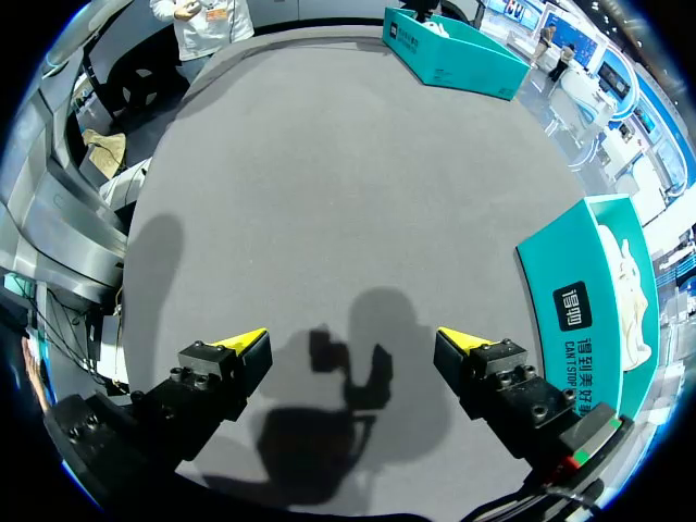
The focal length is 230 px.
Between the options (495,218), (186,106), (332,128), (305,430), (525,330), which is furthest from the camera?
(186,106)

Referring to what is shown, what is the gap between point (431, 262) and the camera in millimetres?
263

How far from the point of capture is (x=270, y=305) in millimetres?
238

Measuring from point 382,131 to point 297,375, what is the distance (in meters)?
0.367

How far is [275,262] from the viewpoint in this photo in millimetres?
255

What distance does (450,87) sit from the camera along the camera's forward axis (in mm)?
419

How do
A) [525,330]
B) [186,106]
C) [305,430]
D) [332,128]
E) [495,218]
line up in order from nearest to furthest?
[305,430] → [525,330] → [495,218] → [332,128] → [186,106]

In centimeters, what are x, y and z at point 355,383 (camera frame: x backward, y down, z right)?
(-21.2, 13.8, 0.2)

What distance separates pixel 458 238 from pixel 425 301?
9.5 cm

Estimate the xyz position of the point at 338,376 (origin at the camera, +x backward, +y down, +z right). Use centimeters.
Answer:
(-21.4, 13.1, -1.5)

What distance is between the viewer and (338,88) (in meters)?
0.388

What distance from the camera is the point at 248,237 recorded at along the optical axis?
0.869 feet

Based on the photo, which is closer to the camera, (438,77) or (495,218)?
(495,218)

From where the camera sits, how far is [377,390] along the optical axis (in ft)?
0.687

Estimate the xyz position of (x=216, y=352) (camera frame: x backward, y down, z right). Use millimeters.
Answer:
(-70, 39, -52)

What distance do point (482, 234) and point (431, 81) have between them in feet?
1.270

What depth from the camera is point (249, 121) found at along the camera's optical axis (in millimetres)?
346

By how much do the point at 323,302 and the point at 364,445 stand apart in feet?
0.565

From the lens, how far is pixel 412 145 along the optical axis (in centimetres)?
33.1

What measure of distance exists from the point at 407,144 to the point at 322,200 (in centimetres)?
17.0

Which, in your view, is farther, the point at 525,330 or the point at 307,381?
the point at 525,330

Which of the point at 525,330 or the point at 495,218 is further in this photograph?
the point at 495,218

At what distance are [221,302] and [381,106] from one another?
0.413 m
